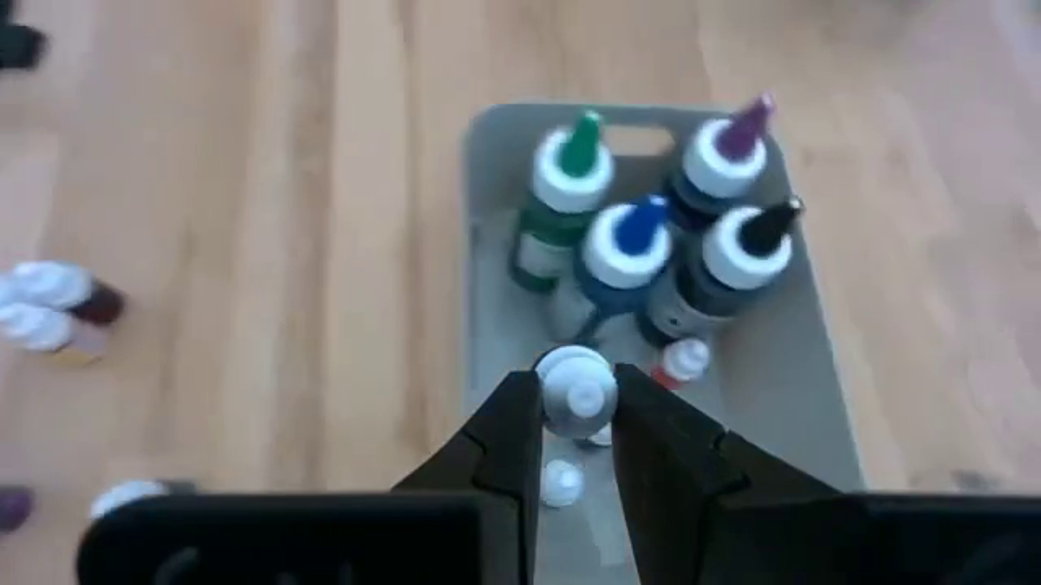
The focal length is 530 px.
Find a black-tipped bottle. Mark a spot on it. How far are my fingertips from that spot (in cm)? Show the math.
Where the fingertips would meet: at (574, 385), depth ~ 10.9 cm
Black-tipped bottle: at (736, 260), depth ~ 18.4 cm
Ahead = object depth - fingertip depth = 18.4 - 10.9 = 7.5 cm
Right of the fingertips ~ 6.4 cm
Down from the fingertips ~ -3.0 cm
Straight-line distance = sqrt(ahead**2 + right**2 + down**2) = sqrt(7.5**2 + 6.4**2 + (-3.0)**2) = 10.3 cm
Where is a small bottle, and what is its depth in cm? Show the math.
Pixel: (56, 285)
Opposite edges: (61, 309), (77, 266)
Size in pixels = sqrt((77 - 61)**2 + (309 - 266)**2) = 46 px
Physical size ~ 1.9 cm
Distance from the camera = focal length * physical size / size in pixels = 530 * 1.9 / 46 = 21.9 cm
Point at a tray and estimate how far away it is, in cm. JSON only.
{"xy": [768, 390], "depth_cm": 23.7}
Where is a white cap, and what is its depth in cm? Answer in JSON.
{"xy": [38, 327], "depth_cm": 21.2}
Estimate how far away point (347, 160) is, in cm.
29.4
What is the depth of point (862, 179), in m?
0.33
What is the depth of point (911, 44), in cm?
37.1
